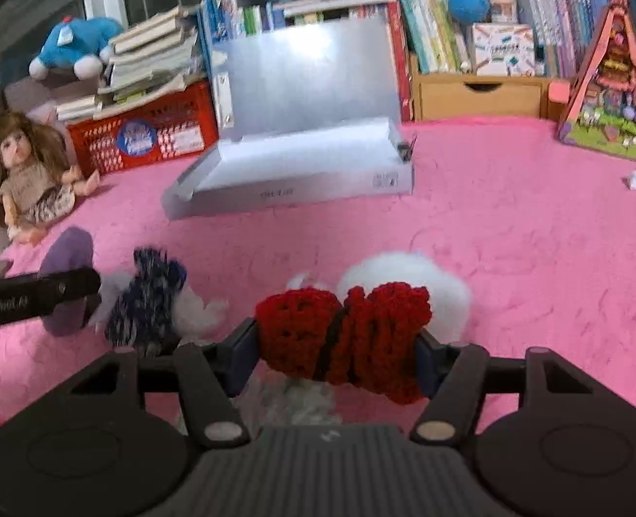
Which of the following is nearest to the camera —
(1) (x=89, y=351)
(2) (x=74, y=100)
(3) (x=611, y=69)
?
(1) (x=89, y=351)

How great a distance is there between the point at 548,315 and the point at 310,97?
50.8 centimetres

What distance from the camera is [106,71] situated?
578 millimetres

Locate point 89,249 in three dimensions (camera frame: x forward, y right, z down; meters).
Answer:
(0.219, -0.161, -0.004)

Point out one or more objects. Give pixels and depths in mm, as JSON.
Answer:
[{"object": "red crocheted scrunchie", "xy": [345, 332], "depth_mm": 125}]

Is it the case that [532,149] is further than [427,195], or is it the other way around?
[532,149]

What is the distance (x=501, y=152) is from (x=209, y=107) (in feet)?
1.653

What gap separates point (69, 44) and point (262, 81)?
42.3cm

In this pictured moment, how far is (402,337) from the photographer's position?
0.120m

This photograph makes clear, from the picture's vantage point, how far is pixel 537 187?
1.190 feet

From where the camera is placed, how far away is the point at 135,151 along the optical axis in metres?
0.675

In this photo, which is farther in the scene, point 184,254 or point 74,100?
point 74,100

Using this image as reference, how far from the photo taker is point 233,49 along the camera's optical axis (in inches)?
21.82

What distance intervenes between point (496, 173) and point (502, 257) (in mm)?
179

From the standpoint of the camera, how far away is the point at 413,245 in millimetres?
309

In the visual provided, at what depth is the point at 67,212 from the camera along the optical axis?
0.531 meters

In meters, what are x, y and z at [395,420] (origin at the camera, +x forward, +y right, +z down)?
(0.182, 0.041, 0.088)

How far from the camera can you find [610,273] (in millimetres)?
230
